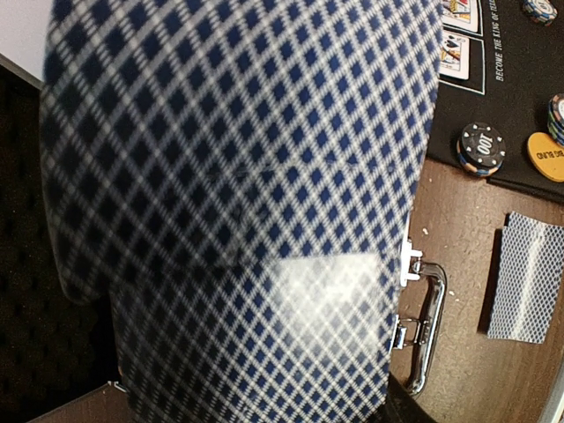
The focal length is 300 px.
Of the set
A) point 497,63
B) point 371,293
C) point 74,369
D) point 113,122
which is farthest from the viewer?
point 497,63

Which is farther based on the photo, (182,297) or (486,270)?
(486,270)

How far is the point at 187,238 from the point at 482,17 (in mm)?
348

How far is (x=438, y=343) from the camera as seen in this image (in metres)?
0.187

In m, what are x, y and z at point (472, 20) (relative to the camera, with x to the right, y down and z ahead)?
(0.185, -0.202, 0.215)

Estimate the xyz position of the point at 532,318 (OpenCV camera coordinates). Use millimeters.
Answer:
(186, 76, 166)

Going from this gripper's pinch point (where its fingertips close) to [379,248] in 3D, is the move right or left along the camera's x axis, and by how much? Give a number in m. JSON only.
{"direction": "right", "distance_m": 0.017}

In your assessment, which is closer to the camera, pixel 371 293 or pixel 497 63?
pixel 371 293

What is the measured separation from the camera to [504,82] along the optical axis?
7.89 inches

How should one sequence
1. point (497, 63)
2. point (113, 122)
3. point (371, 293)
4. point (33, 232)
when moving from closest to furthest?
point (113, 122) → point (371, 293) → point (33, 232) → point (497, 63)

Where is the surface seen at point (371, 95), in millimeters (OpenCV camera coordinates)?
(14, -21, 46)

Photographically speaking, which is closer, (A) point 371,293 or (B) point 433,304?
(A) point 371,293

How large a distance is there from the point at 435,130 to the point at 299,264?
0.205 m

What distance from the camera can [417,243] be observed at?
0.202 m

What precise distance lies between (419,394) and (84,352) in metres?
0.262

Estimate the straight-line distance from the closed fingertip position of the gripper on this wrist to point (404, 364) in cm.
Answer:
13.6

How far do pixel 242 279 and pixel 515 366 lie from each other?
24.4 centimetres

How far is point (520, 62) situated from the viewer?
19.9 centimetres

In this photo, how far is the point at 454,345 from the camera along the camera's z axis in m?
0.184

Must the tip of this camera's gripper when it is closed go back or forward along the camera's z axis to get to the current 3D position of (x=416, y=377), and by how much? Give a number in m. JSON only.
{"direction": "forward", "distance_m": 0.087}

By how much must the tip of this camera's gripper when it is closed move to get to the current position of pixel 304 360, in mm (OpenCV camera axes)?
(2, -23, -37)

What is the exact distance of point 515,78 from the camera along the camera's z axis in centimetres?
19.9

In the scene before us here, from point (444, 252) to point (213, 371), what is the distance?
19.4 cm

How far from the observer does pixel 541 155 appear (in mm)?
178

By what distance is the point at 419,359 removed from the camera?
18.3cm

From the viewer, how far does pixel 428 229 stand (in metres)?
0.202
